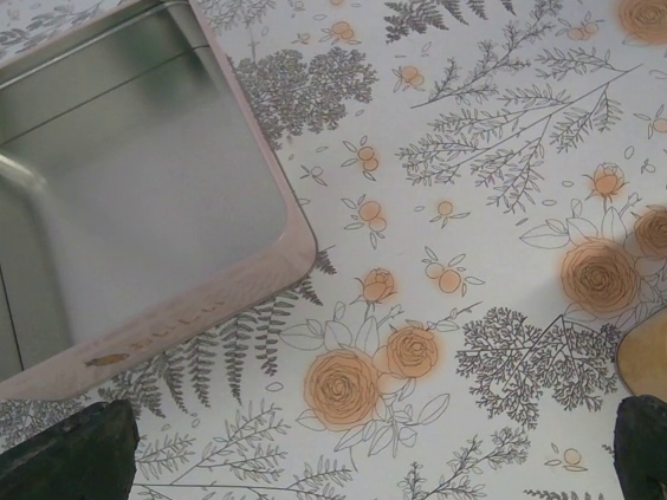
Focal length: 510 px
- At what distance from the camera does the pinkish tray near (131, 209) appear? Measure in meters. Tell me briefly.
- Around 0.332 m.
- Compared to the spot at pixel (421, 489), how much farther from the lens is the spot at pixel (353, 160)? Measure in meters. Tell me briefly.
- 0.061 m behind.
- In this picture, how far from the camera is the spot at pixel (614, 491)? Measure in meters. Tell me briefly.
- Around 0.230 m.
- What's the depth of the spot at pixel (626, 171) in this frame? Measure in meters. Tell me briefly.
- 0.273 m or so.
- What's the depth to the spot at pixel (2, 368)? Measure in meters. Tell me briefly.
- Around 0.283 m.
